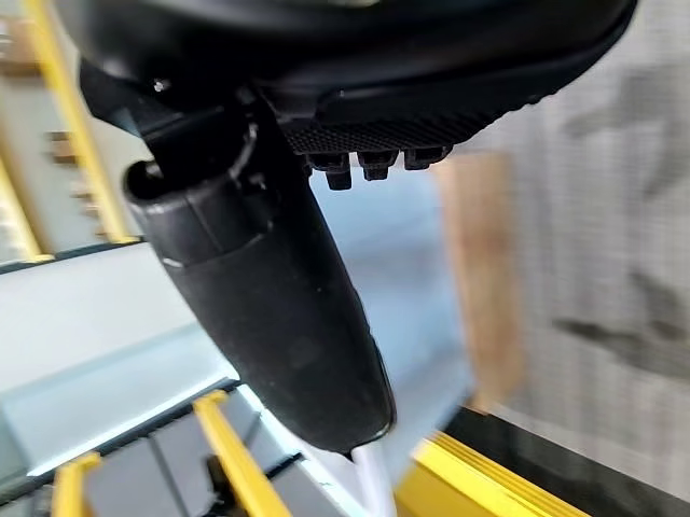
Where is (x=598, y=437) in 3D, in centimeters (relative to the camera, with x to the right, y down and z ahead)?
(47.0, 31.0, 59.1)

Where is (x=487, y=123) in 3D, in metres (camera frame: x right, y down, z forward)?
(0.029, -0.030, 0.066)

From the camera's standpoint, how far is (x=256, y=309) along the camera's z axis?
63 mm

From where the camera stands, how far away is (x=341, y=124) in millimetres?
63

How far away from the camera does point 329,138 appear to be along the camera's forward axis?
68 millimetres

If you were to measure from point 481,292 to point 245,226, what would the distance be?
59.1 cm

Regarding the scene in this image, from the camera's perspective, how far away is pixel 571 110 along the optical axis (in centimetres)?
49.9

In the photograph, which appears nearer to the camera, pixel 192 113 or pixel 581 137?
pixel 192 113

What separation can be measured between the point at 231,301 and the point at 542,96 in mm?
67

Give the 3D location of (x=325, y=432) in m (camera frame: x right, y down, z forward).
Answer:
(-0.004, 0.040, 0.080)

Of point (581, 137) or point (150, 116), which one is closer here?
point (150, 116)

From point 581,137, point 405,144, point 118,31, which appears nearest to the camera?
point 118,31

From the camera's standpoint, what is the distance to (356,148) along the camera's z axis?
0.074 m

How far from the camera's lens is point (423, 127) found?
65mm

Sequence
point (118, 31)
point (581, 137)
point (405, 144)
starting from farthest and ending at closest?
1. point (581, 137)
2. point (405, 144)
3. point (118, 31)

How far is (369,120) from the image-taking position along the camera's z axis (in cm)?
6.1

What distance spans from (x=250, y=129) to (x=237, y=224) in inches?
0.61

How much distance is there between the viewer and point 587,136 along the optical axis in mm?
495

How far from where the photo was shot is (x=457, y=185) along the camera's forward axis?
56.4cm

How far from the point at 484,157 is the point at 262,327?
63.8 centimetres

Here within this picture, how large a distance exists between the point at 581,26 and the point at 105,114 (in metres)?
0.071

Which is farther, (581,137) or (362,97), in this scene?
(581,137)

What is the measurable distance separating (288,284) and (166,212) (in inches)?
0.93
